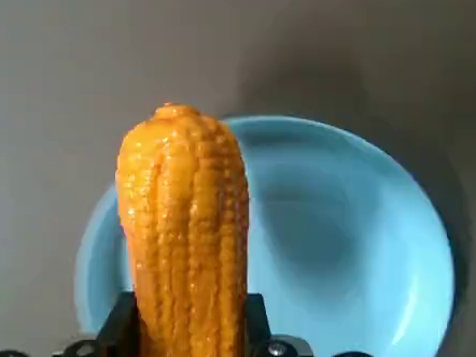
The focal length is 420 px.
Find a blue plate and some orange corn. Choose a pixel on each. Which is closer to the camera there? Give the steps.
Blue plate: pixel (351, 268), depth ≈ 21.2 cm
Orange corn: pixel (182, 185), depth ≈ 12.5 cm
Compare the depths: 12.5 < 21.2
Closer: orange corn
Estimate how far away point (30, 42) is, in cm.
19.5
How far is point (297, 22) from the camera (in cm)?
18.9
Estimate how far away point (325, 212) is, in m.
0.206
